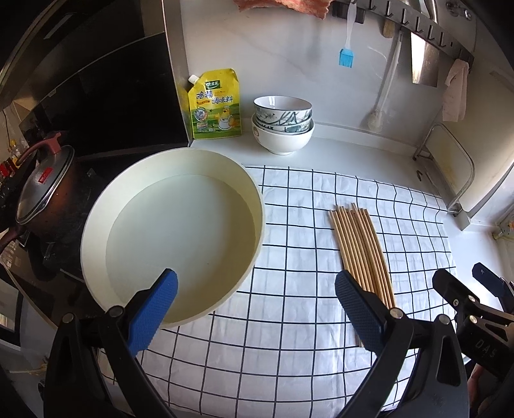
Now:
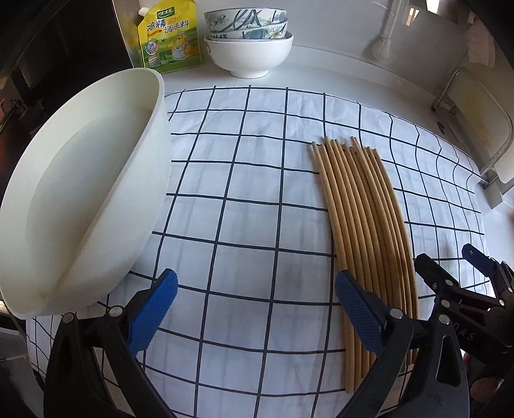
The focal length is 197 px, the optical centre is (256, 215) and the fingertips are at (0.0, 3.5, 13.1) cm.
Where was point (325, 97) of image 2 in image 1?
[336, 176]
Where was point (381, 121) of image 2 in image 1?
[371, 189]
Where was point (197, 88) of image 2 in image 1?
[251, 165]
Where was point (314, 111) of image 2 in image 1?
[329, 187]
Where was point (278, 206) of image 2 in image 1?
[315, 250]
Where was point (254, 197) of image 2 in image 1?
[302, 245]
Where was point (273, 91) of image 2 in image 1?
[304, 172]
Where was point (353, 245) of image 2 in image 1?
[355, 272]
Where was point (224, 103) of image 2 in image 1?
[273, 180]
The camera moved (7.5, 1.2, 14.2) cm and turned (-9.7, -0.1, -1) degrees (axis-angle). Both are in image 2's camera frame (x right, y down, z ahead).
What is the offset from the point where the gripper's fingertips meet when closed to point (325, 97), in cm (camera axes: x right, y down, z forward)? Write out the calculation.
Same point in image 1: (336, 176)
Lens distortion: too large to triangulate
Depth ≈ 20.3 cm
Right of the camera ≈ 8.5 cm
Down from the camera ≈ -14.7 cm
From the fingertips = (right, down, depth) - fingertips = (8.5, -14.7, 20.3) - (0.0, 3.5, 13.1) = (8.5, -18.2, 7.2) cm
Would the fingertips close on that exact spot? no
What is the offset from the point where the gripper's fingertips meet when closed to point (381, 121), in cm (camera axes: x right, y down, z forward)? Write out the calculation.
Same point in image 1: (371, 189)
Lens distortion: too large to triangulate
Depth ≈ 19.4 cm
Right of the camera ≈ 16.1 cm
Down from the camera ≈ -12.1 cm
From the fingertips = (right, down, depth) - fingertips = (16.1, -12.1, 19.4) - (0.0, 3.5, 13.1) = (16.1, -15.6, 6.3) cm
Would the fingertips close on that exact spot? no
